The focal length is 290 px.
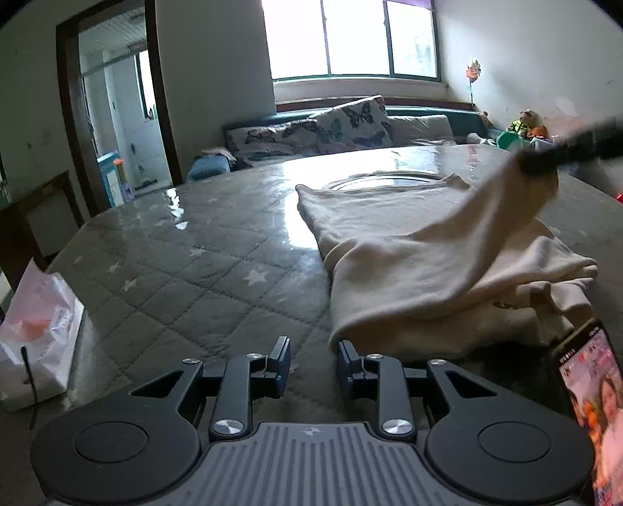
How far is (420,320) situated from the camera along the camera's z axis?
17.4 cm

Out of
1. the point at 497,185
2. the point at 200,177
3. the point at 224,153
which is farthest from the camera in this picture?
the point at 224,153

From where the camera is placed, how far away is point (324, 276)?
0.25 metres

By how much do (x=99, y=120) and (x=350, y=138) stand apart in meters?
3.51

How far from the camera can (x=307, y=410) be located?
5.81 inches

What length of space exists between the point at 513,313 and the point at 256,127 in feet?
6.25

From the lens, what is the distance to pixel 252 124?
5.816 feet

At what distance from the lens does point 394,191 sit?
414mm

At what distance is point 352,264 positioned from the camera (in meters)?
0.20

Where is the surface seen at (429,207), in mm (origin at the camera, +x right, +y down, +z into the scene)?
(153, -89, 356)

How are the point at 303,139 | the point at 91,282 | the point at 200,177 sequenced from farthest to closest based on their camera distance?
1. the point at 303,139
2. the point at 200,177
3. the point at 91,282

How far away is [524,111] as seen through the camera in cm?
169.2

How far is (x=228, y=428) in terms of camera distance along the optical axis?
2.48 inches

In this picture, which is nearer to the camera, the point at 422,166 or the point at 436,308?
the point at 436,308

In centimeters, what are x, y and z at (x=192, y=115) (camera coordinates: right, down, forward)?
(-84.9, -111.8, 168.7)

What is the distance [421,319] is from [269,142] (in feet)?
5.89

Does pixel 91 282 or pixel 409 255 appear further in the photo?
pixel 91 282

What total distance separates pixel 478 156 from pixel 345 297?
2.237ft

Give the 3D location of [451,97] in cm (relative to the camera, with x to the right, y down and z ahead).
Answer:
(151.6, -195.1, 250.0)

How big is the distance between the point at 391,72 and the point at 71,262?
3.18 meters

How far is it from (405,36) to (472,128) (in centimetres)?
133.1

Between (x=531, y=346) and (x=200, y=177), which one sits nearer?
(x=531, y=346)

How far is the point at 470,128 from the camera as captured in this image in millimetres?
2065
